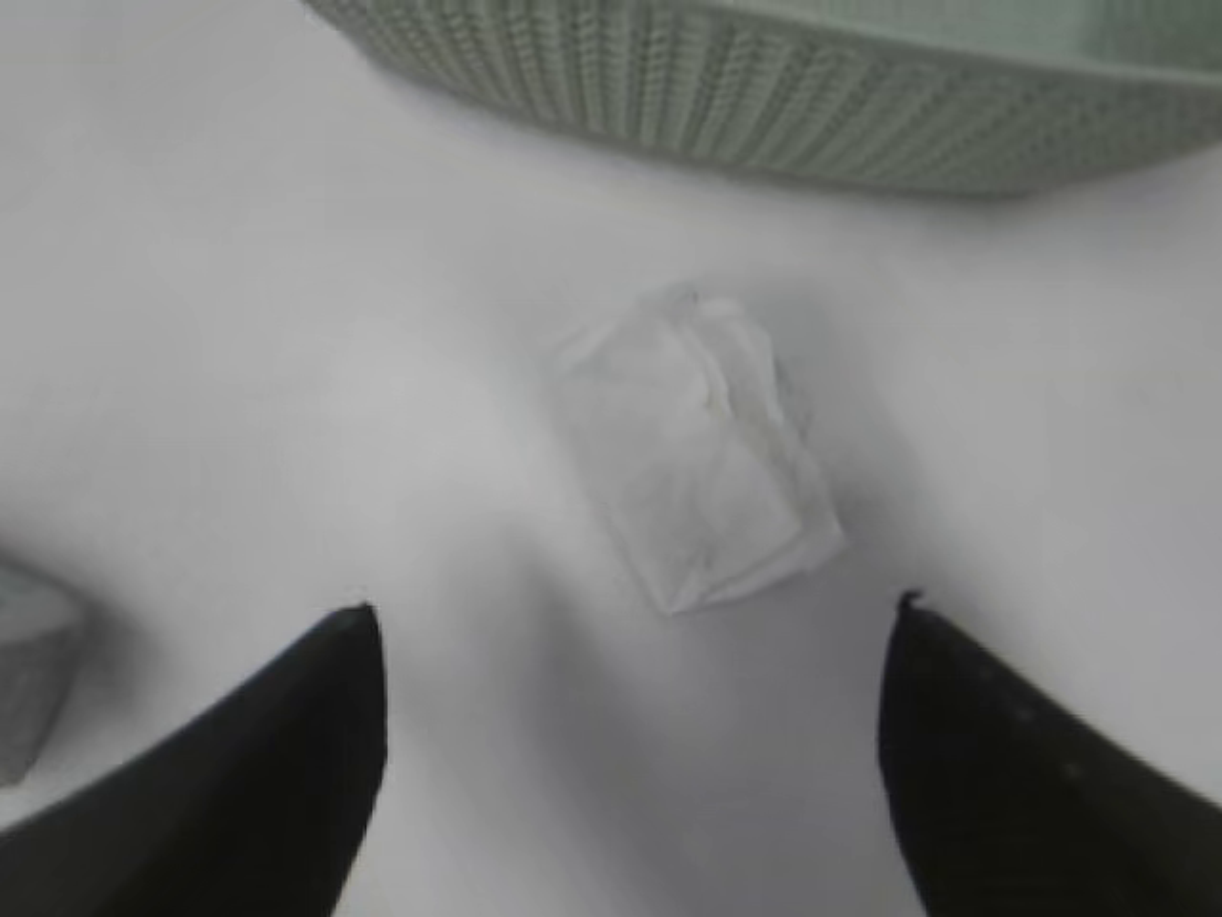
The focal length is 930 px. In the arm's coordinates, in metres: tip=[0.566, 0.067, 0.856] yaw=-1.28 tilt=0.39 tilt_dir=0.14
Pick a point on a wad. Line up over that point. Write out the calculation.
Wad: pixel (697, 469)
Spot straight below the gripper: (603, 586)
Gap right in the picture ≈ 0.018 m
Gap up in the picture ≈ 0.027 m
Picture right, in the arm's axes = (cos(yaw), sin(yaw)) = (cos(-1.28), sin(-1.28)) = (0.287, -0.958)
Picture up, in the arm's axes = (-sin(yaw), cos(yaw)) = (0.958, 0.287)
Move = gap right * picture right + gap up * picture up = 0.018 * (0.287, -0.958) + 0.027 * (0.958, 0.287) = (0.031, -0.009) m
Goal = tip + move = (0.566, 0.067) + (0.031, -0.009) = (0.597, 0.058) m
Length of the move = sqrt(0.031^2 + (-0.009)^2) = 0.032 m
Lined up before the move (within 0.02 m)? 0.032 >= 0.02, so no
